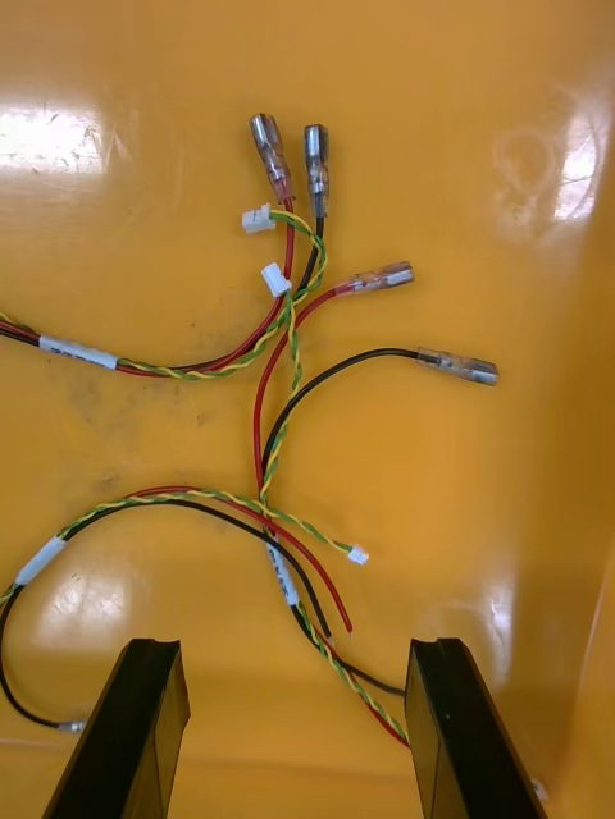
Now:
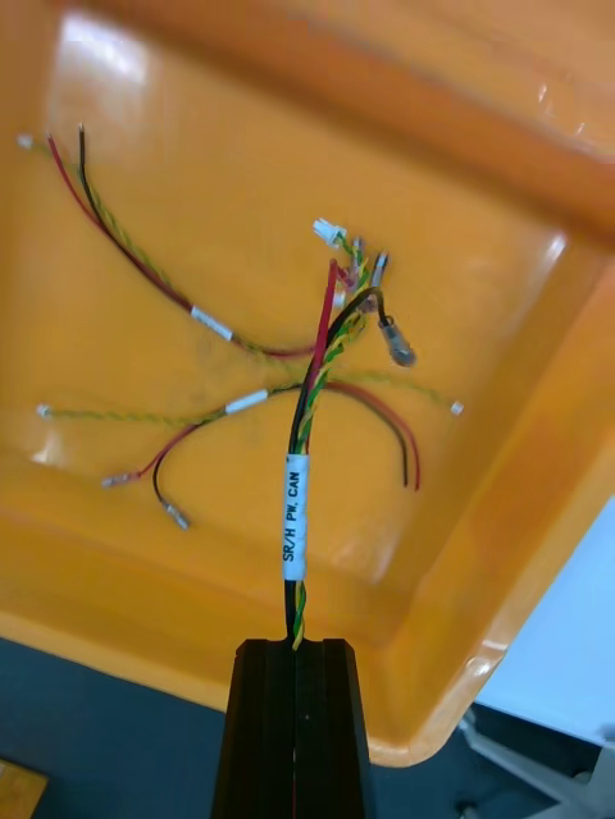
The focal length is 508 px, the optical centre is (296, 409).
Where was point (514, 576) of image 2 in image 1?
out of view
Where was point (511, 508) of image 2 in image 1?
out of view
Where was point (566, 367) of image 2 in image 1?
out of view
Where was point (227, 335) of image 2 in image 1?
[109, 363]
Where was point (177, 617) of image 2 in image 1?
out of view
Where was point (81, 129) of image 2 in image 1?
out of view
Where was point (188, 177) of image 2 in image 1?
out of view
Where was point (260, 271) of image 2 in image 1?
[125, 237]
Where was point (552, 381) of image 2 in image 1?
out of view
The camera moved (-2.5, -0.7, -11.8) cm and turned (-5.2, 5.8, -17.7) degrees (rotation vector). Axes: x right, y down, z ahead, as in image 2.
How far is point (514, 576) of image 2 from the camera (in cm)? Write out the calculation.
In image 1: out of view, so can't triangulate
Depth by eye ≈ 22.9 cm
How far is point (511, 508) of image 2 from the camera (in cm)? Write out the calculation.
In image 1: out of view, so can't triangulate
Depth by eye ≈ 25.0 cm
